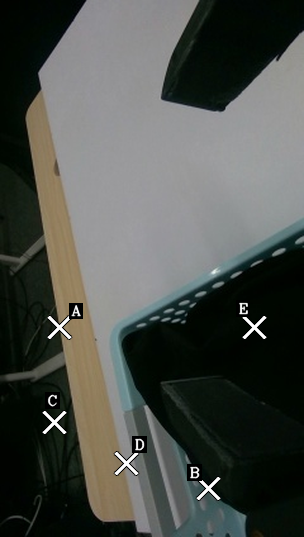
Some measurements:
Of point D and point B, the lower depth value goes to point B.
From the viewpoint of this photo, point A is 150.6 centimeters away.
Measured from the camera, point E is 17.6 centimeters away.
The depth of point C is 141.2 centimeters.
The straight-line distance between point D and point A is 128.8 centimeters.
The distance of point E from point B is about 14.7 centimeters.
